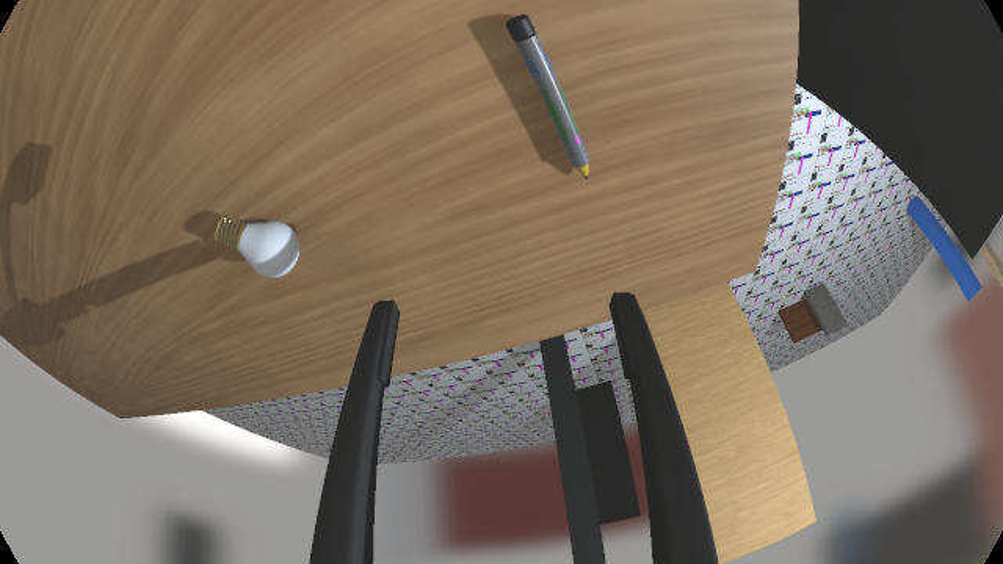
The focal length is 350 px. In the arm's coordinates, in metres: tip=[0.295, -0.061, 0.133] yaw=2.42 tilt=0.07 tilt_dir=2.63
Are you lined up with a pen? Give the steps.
Pen: at (549, 90)
Where the gripper would land: (489, 180)
Error right in the image ≈ 0.027 m
Error up in the image ≈ 0.053 m
Image right, in the arm's axes = (cos(yaw), sin(yaw)) = (cos(2.42), sin(2.42)) = (-0.751, 0.661)
Image up, in the arm's axes = (-sin(yaw), cos(yaw)) = (-0.661, -0.751)
Move = error right × image right + error up × image up = 0.027 × (-0.751, 0.661) + 0.053 × (-0.661, -0.751) = (-0.055, -0.022) m
New position = tip + move = (0.295, -0.061) + (-0.055, -0.022) = (0.240, -0.083) m
Distance to move = √((-0.055)² + (-0.022)²) = 0.059 m
Lined up (within 0.02 m)? 0.059 ≥ 0.02, so no
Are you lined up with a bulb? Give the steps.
Bulb: at (260, 245)
Where the gripper would land: (489, 180)
Error right in the image ≈ -0.128 m
Error up in the image ≈ -0.002 m
Image right, in the arm's axes = (cos(yaw), sin(yaw)) = (cos(2.42), sin(2.42)) = (-0.751, 0.661)
Image up, in the arm's axes = (-sin(yaw), cos(yaw)) = (-0.661, -0.751)
Move = error right × image right + error up × image up = -0.128 × (-0.751, 0.661) + (-0.002) × (-0.661, -0.751) = (0.097, -0.083) m
New position = tip + move = (0.295, -0.061) + (0.097, -0.083) = (0.392, -0.144) m
Distance to move = √(0.097² + (-0.083)²) = 0.128 m
Lined up (within 0.02 m)? 0.128 ≥ 0.02, so no
